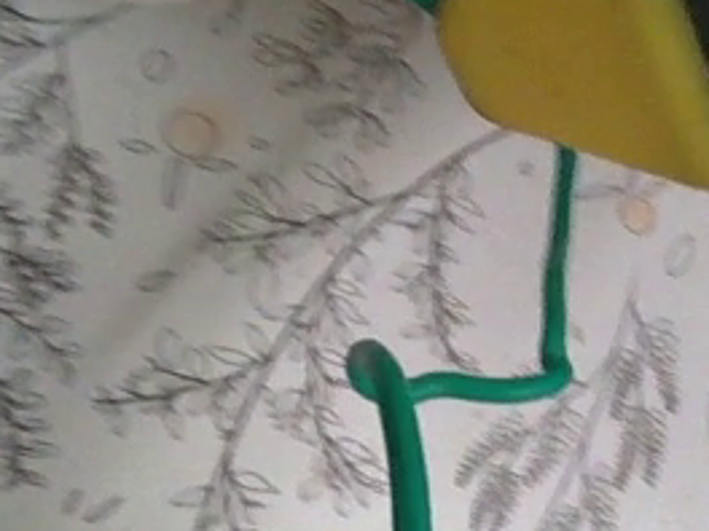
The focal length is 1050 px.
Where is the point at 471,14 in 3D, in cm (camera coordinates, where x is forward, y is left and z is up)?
(11.5, -1.3, 2.7)

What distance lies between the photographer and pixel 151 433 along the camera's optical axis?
0.533 ft

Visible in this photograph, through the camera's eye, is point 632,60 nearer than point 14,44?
Yes

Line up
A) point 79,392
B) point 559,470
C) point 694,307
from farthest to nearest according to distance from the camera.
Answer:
point 694,307, point 559,470, point 79,392

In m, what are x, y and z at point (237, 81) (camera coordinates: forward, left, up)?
(0.191, 0.020, 0.032)

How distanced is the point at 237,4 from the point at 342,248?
1.96 inches

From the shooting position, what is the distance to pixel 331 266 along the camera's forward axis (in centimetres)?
18.3

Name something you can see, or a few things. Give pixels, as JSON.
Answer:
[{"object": "green cable", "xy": [414, 524]}]

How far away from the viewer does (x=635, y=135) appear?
10.5 cm

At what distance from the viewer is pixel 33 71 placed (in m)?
0.18

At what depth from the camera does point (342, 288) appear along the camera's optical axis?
18.2 centimetres

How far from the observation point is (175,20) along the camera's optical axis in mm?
191

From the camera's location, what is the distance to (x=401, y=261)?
7.39 inches

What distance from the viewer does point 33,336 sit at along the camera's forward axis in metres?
0.16

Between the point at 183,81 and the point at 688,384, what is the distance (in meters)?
0.11

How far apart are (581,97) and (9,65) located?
107 mm

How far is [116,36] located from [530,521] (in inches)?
4.32

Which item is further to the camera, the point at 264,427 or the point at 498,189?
the point at 498,189
